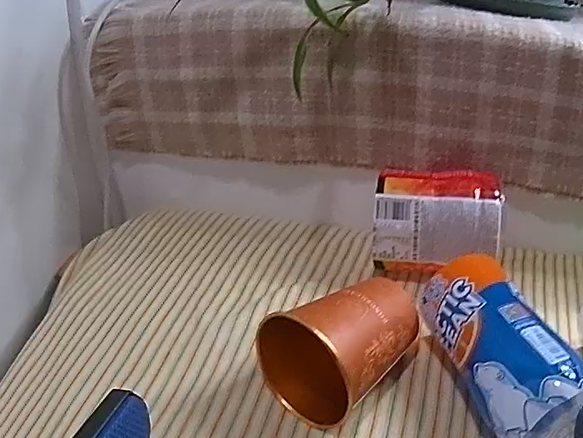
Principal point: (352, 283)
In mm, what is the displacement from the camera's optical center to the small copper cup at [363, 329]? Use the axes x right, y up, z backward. (3, -42, -282)
